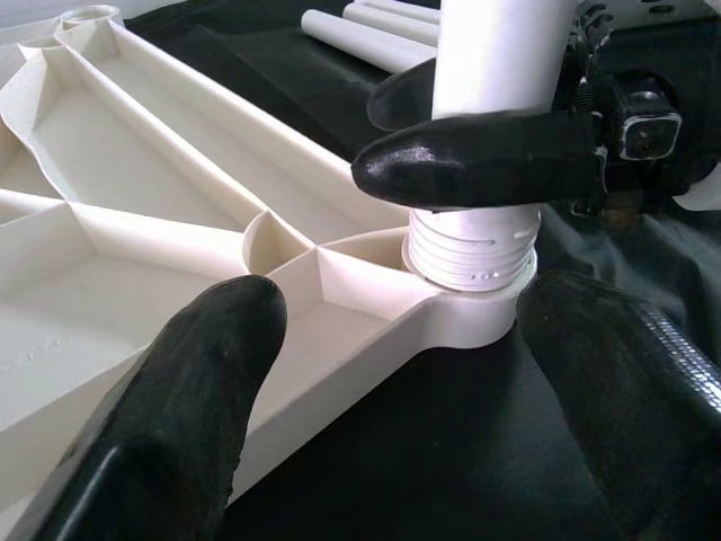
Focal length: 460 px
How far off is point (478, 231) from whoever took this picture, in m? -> About 0.156 meters.
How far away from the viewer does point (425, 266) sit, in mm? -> About 174 millimeters.
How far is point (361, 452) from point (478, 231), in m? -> About 0.099 meters.
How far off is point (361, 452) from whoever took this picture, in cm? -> About 18.3 centimeters.
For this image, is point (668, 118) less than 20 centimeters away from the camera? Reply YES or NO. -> YES.
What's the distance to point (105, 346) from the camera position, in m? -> About 0.191 meters.
